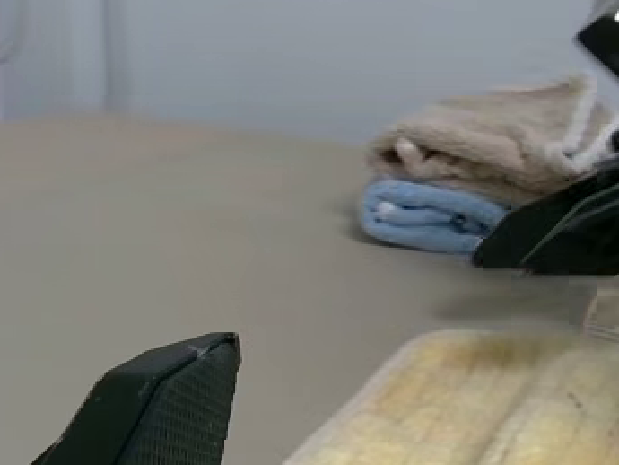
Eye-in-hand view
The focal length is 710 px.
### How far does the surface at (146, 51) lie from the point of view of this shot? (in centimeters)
96.1 cm.

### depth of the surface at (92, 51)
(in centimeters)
99.6 cm.

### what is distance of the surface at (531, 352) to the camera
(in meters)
0.298 m.

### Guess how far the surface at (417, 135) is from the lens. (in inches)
17.6 in.

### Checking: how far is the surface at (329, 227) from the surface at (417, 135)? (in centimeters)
9.1 cm.

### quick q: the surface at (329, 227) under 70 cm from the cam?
Yep.

